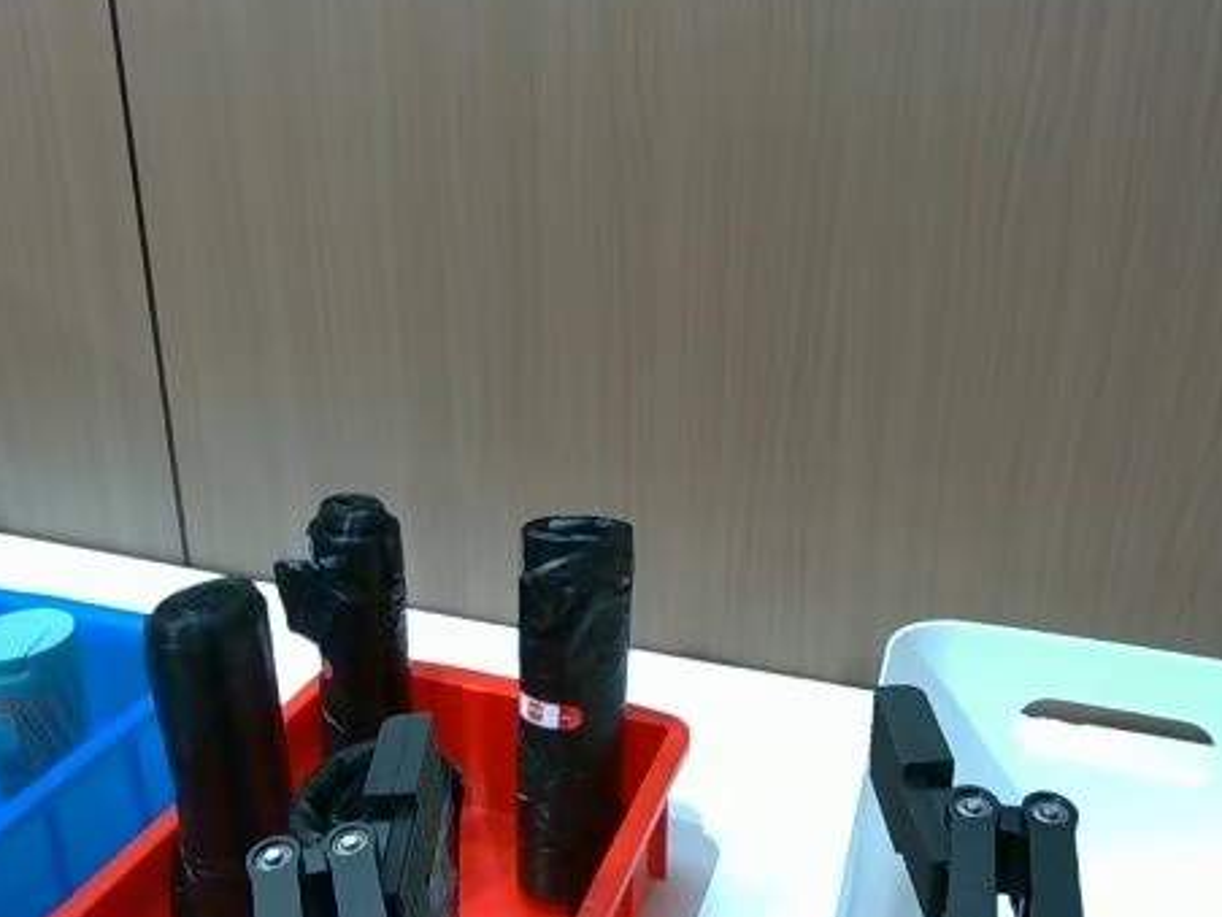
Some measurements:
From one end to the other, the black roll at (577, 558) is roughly six inches.
